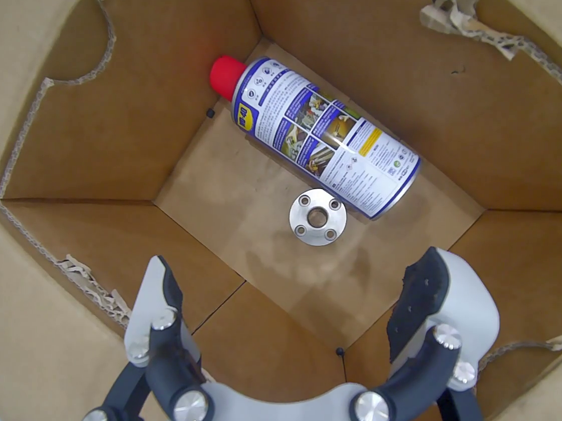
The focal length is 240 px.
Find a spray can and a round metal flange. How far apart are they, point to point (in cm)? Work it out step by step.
Spray can: pixel (316, 134), depth ≈ 18.5 cm
Round metal flange: pixel (316, 218), depth ≈ 26.1 cm
Offset across the image ≈ 5.8 cm
Depth offset = 26.1 - 18.5 = 7.6 cm
Straight-line distance = √(offset across the image² + depth offset²) = √(5.8² + 7.6²) = 9.6 cm
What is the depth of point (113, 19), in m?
0.122
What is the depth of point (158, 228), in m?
0.241
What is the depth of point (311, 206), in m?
0.237
